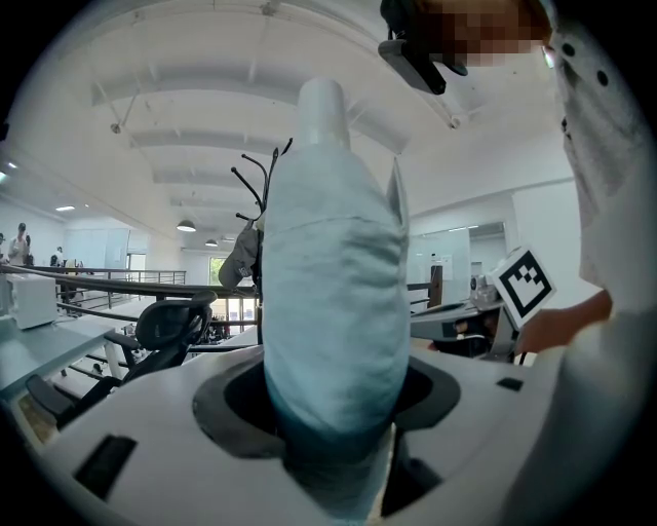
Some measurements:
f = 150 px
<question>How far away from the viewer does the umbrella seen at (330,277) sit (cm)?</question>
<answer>6</answer>
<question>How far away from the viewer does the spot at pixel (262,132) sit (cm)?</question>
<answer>241</answer>
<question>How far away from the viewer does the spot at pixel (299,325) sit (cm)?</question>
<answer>6</answer>
